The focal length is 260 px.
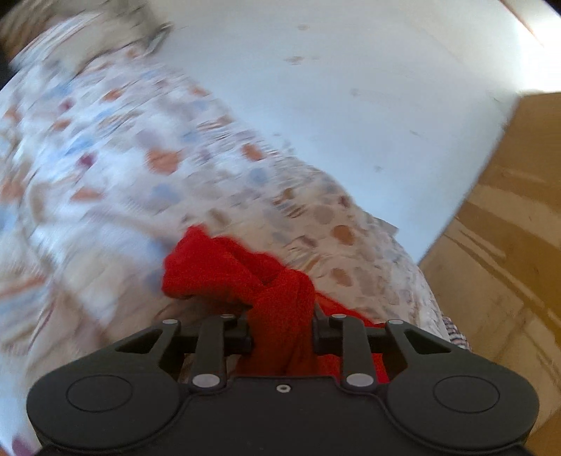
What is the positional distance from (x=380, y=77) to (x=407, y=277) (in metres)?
1.26

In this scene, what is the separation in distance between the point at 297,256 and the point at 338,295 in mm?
96

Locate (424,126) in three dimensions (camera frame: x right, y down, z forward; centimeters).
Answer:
(87.1, -71.9, 134.2)

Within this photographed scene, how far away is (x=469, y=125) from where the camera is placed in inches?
50.53

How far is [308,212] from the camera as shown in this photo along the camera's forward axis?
0.61 m

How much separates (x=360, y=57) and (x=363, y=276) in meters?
1.42

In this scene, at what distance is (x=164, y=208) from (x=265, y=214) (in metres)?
0.23

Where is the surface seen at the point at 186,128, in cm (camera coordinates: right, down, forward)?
(-22.4, -26.3, 53.6)

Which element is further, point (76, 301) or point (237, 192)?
point (237, 192)

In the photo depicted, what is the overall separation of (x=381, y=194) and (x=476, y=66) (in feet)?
4.10

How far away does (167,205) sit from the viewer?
0.34 meters

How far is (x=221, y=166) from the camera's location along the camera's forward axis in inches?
21.75

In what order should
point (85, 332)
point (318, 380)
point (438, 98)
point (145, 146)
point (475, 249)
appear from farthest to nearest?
point (438, 98) → point (475, 249) → point (145, 146) → point (85, 332) → point (318, 380)

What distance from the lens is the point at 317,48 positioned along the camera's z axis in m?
1.25

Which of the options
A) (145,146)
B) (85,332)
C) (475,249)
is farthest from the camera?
(475,249)

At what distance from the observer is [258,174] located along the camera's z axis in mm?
588

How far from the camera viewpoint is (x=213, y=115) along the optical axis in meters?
0.66

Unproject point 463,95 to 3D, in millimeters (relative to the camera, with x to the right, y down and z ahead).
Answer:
(1185, -972, 1226)

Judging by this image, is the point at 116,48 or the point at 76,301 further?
the point at 116,48

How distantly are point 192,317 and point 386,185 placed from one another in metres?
1.52

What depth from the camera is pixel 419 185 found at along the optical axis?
4.784ft

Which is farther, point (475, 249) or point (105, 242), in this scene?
point (475, 249)

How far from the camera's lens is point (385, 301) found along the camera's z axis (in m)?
0.53
